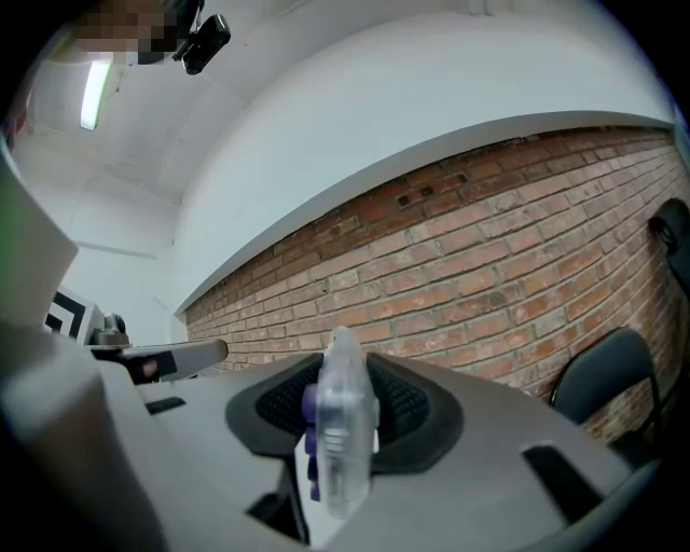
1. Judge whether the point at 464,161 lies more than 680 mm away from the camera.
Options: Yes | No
No
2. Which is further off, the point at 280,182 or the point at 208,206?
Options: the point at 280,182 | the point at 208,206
the point at 208,206
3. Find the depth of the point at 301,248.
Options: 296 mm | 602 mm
602 mm
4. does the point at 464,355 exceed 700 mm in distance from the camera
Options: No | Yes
No
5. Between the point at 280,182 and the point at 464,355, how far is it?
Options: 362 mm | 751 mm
751 mm
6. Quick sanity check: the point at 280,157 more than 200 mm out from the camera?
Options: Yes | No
Yes
